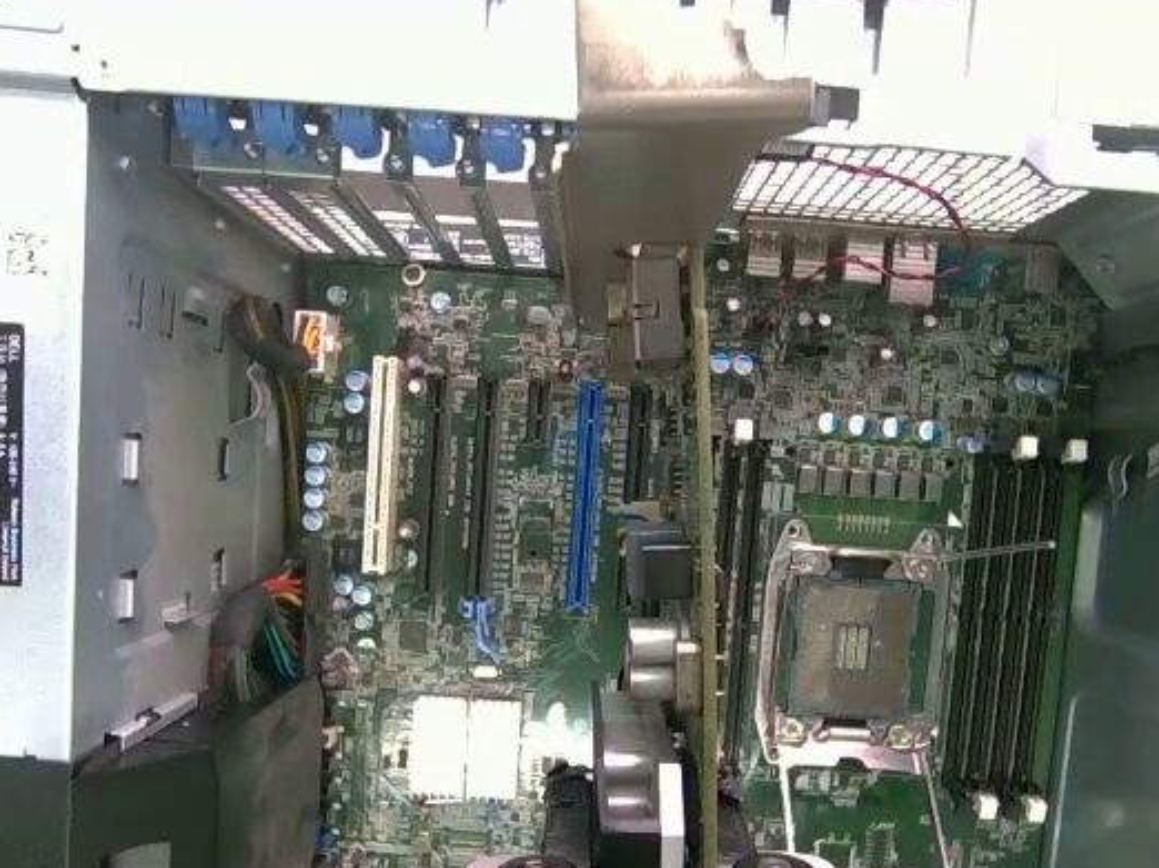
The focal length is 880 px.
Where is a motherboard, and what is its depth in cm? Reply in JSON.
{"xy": [498, 478], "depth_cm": 35.6}
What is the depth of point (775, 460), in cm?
35.8
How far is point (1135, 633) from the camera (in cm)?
32.2
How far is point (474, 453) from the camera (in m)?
0.354
